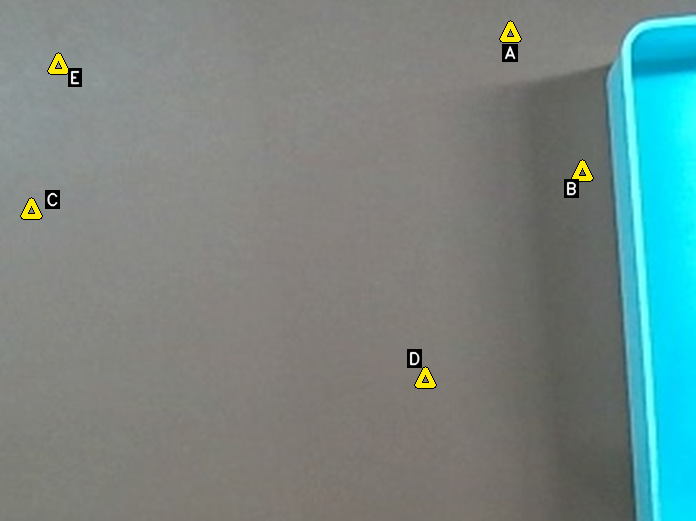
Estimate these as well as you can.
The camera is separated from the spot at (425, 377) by 58.7 cm.
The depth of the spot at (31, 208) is 59.8 cm.
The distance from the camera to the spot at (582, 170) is 56.5 cm.
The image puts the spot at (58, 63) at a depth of 58.7 cm.
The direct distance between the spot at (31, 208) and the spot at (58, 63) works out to 8.7 cm.
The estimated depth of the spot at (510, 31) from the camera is 56.0 cm.
